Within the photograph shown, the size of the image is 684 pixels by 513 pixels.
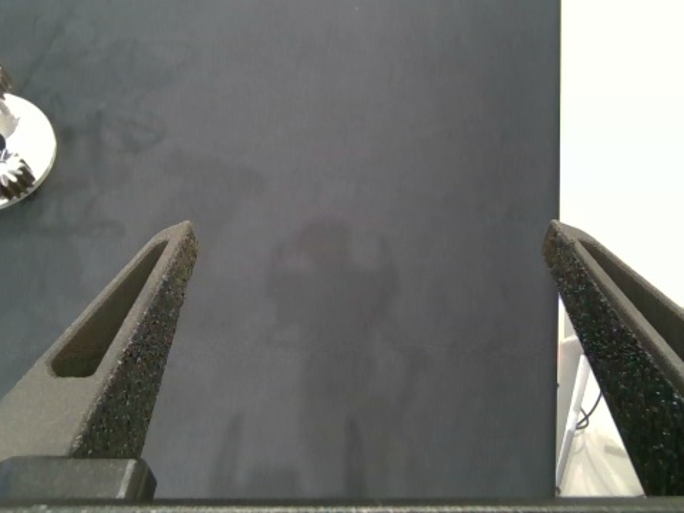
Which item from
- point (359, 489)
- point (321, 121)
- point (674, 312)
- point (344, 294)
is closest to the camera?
point (674, 312)

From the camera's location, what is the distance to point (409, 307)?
18.64 inches

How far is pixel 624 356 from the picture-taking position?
0.300 ft

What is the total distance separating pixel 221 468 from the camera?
0.393 metres

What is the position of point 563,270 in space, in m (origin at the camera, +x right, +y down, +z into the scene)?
(0.056, 0.003, 0.118)

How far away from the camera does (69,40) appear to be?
1.715ft

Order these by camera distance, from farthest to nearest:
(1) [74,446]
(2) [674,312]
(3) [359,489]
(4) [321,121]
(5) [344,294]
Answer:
(4) [321,121] → (5) [344,294] → (3) [359,489] → (2) [674,312] → (1) [74,446]

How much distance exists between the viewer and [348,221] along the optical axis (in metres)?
0.497

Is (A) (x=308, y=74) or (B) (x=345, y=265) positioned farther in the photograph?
(A) (x=308, y=74)

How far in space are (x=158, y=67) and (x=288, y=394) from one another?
39.7 cm

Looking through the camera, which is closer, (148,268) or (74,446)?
(74,446)

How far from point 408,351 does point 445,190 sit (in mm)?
191

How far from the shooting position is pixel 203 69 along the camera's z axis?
0.538 m

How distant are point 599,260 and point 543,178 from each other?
19.36 inches

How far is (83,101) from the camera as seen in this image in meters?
0.497

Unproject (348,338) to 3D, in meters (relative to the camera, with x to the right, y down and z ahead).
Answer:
(0.006, 0.080, 0.452)

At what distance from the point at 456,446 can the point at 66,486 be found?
0.425 metres

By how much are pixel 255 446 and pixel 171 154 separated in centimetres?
31.0

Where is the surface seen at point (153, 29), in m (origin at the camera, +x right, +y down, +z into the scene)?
(-0.228, -0.274, 0.547)

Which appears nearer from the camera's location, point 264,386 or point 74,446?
point 74,446

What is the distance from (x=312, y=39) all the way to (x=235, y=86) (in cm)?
12.4

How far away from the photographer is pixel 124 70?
52.0 centimetres

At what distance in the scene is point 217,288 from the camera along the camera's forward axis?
1.470 ft
